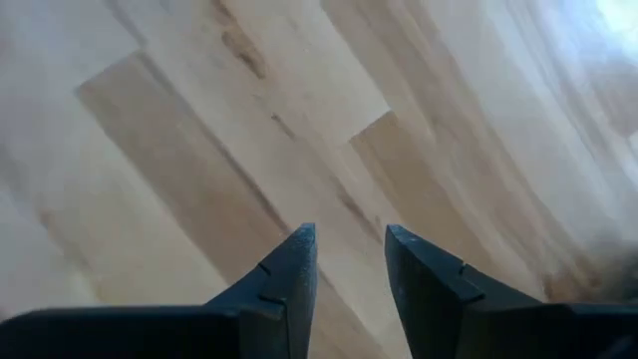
- Say the depth of the surface at column 235, row 196. Roughly is fine. Write numbers in words.
- seventeen centimetres
- What's the straight distance from the surface at column 461, row 243 over to the surface at column 235, row 196? Roughly is fine. Write numbers in words.
- fourteen centimetres
- Check whether the distance from the camera to the surface at column 363, row 177 exceeds 8.8 centimetres. True or false?
- true
- Estimate, in the real 3D scene, the distance from the surface at column 467, row 227 to the surface at column 339, row 89. Roughly is fine. Write numbers in words.
- eleven centimetres
- distance the surface at column 231, row 218 and the surface at column 363, row 177
Roughly is fine. Write numbers in words.
- eight centimetres
- What depth would a depth sensor at the camera report for the surface at column 512, row 61? Roughly is fine. Write numbers in words.
- twenty centimetres
- What is the distance between the camera and the surface at column 339, row 89? Roughly is fine. Write numbers in words.
- eighteen centimetres
